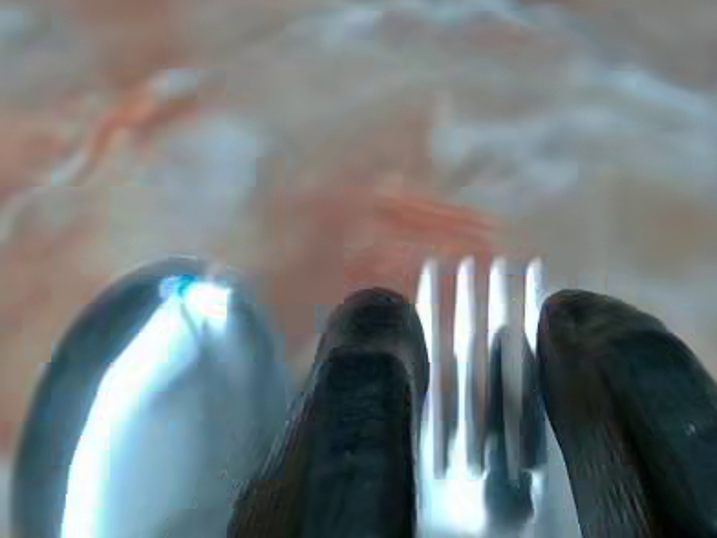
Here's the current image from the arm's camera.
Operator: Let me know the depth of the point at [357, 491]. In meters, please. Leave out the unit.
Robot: 0.061
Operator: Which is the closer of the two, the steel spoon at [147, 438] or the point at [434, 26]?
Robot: steel spoon at [147, 438]
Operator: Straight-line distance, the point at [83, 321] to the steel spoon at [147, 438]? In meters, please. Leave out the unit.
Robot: 0.028
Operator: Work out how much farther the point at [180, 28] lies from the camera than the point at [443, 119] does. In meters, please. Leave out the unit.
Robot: 0.030
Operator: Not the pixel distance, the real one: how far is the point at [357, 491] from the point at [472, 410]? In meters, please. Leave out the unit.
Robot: 0.066
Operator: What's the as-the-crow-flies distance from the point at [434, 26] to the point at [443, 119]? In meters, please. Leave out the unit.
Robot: 0.046
